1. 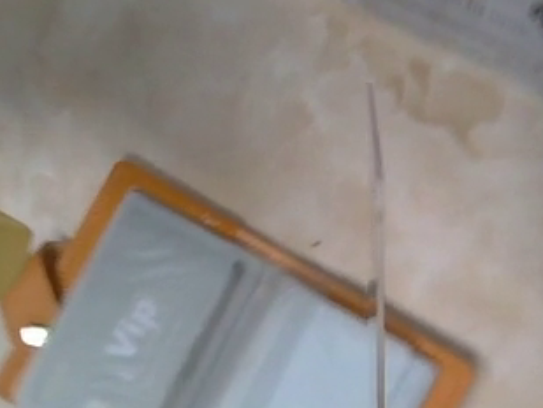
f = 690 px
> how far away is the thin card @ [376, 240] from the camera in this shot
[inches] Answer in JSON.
{"estimate_in": 9.8}
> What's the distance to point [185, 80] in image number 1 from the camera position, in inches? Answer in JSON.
{"estimate_in": 11.1}
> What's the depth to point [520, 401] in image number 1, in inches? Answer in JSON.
{"estimate_in": 8.9}
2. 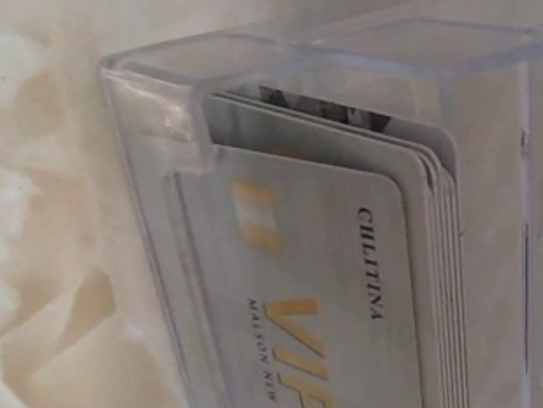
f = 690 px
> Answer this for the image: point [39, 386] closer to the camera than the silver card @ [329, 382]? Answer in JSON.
{"estimate": false}
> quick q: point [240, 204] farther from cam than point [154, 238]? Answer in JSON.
{"estimate": false}
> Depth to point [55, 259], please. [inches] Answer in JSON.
{"estimate_in": 4.9}
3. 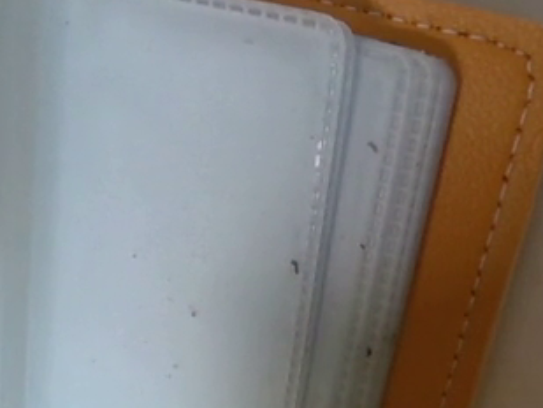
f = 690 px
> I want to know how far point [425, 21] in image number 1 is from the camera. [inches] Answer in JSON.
{"estimate_in": 9.6}
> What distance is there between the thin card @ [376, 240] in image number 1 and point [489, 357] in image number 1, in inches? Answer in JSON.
{"estimate_in": 2.3}
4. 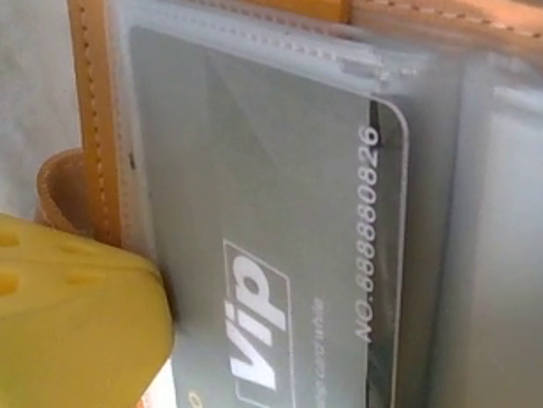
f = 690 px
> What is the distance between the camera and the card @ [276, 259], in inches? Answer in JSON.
{"estimate_in": 3.6}
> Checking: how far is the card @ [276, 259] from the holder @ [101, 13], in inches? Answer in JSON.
{"estimate_in": 1.9}
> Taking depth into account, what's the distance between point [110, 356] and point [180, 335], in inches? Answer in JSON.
{"estimate_in": 0.7}
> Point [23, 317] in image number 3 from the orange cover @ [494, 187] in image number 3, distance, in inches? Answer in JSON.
{"estimate_in": 2.8}
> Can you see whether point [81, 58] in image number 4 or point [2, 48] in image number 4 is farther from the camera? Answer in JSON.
{"estimate": "point [2, 48] in image number 4"}
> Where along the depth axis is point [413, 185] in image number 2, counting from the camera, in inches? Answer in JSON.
{"estimate_in": 3.3}
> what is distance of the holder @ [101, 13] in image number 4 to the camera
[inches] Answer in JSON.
{"estimate_in": 4.4}
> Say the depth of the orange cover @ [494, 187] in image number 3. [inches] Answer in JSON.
{"estimate_in": 3.0}
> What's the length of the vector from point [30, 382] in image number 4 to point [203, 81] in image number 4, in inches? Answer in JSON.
{"estimate_in": 1.8}
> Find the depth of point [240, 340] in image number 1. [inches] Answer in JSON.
{"estimate_in": 9.9}
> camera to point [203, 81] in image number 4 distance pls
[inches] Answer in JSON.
{"estimate_in": 3.7}
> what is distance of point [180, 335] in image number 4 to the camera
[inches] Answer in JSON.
{"estimate_in": 4.8}
